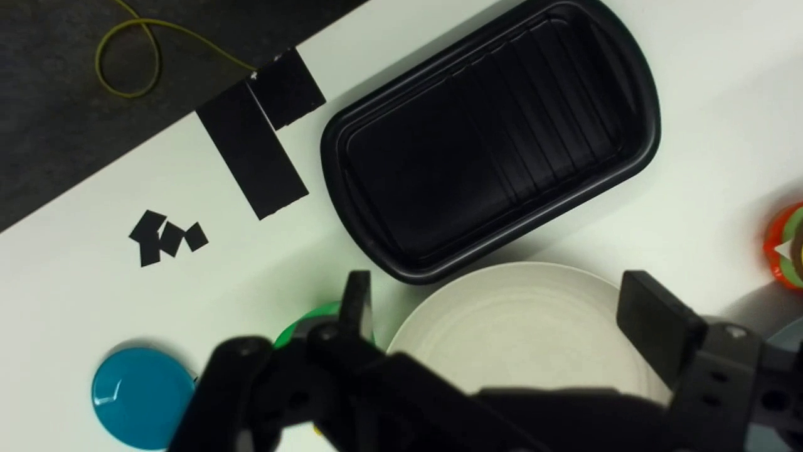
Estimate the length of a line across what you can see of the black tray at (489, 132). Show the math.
True size ~ 25.6 cm
Edge pixels: (340, 218), (642, 54)
Apparent size = sqrt((642 - 340)**2 + (218 - 54)**2) = 344 px
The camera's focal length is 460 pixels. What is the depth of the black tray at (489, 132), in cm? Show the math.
Depth = focal length * true size / apparent size = 460 * 25.6 / 344 = 34.2 cm
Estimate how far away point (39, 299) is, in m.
0.412
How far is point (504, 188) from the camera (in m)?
0.377
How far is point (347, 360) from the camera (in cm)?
10.3
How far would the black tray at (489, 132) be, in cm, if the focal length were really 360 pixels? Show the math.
Depth = focal length * true size / apparent size = 360 * 25.6 / 344 = 26.8 cm
